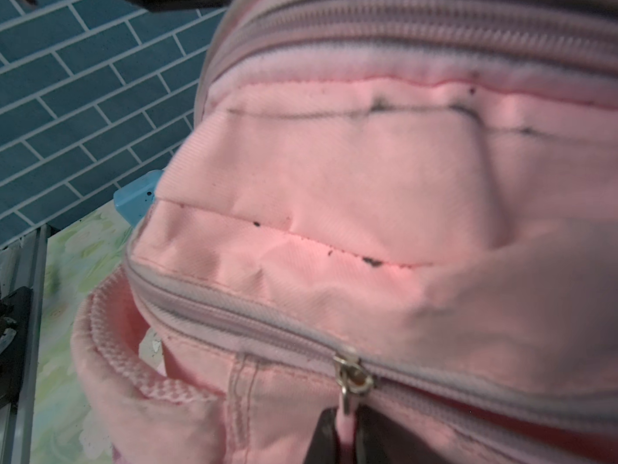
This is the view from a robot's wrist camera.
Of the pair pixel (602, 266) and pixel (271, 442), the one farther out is pixel (271, 442).
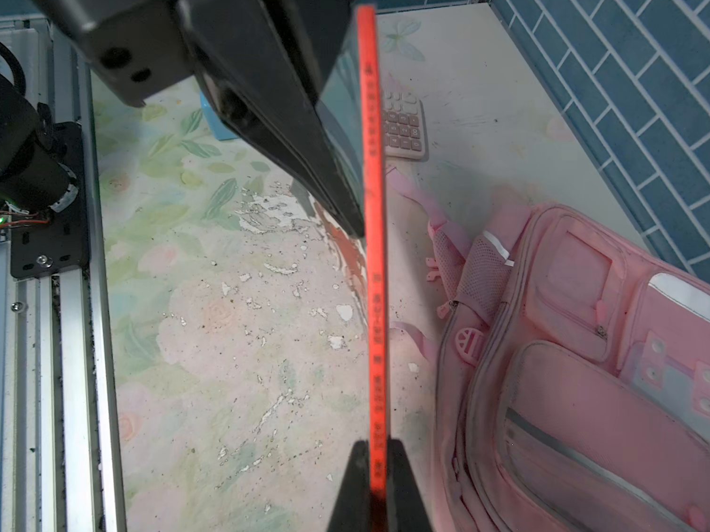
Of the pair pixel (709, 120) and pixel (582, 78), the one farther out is pixel (582, 78).
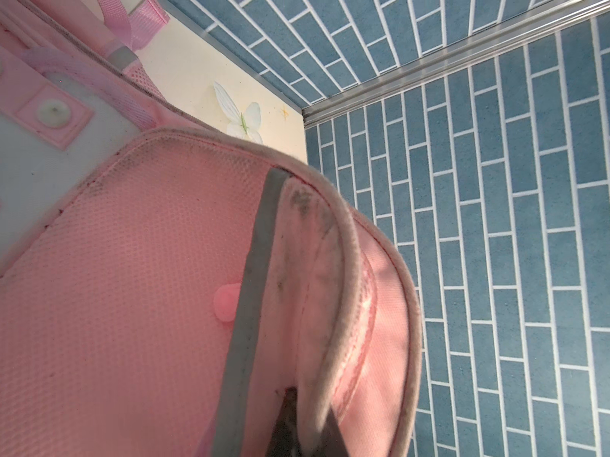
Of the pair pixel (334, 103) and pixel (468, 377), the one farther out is pixel (334, 103).
